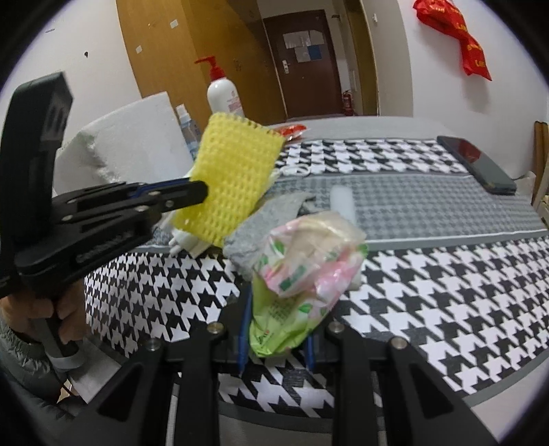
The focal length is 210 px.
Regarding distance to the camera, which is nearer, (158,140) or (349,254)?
(349,254)

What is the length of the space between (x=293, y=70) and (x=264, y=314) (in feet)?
12.759

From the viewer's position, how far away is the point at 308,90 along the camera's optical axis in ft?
9.797

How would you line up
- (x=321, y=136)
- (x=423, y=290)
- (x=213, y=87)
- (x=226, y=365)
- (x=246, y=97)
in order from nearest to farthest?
(x=226, y=365)
(x=423, y=290)
(x=213, y=87)
(x=321, y=136)
(x=246, y=97)

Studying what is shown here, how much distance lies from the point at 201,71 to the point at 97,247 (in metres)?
1.480

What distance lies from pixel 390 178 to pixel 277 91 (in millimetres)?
3520

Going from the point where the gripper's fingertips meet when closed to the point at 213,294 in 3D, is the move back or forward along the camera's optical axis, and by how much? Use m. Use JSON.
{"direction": "forward", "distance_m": 0.022}

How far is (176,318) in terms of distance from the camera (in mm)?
141

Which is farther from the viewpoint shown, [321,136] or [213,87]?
[321,136]

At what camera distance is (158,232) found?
236 millimetres

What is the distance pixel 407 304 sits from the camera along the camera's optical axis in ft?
0.358

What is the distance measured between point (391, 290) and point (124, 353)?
0.694ft

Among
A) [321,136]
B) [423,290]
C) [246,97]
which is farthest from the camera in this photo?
[246,97]

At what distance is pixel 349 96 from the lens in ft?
9.106

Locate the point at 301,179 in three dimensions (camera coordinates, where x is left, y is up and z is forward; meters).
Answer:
(-0.032, 0.065, 0.244)

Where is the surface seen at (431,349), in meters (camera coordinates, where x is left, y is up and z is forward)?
(-0.091, -0.067, 0.083)

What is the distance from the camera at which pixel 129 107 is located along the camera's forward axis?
0.581 ft

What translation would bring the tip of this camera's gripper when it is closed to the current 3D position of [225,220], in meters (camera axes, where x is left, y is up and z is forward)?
(0.042, 0.047, 0.039)

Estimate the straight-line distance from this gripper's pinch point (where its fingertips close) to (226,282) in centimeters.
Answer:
4.8

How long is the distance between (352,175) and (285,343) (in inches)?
8.13

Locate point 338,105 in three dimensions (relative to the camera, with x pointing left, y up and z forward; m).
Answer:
(-1.109, 2.242, 3.081)

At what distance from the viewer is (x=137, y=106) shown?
0.190 meters

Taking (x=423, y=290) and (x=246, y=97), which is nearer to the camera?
(x=423, y=290)

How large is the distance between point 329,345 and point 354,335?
1.1 cm

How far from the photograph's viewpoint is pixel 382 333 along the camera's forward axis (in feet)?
0.333

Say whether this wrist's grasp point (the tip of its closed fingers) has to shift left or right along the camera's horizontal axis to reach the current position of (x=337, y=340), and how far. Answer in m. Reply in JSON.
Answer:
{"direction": "right", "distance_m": 0.023}

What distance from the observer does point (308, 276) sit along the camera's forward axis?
0.226ft
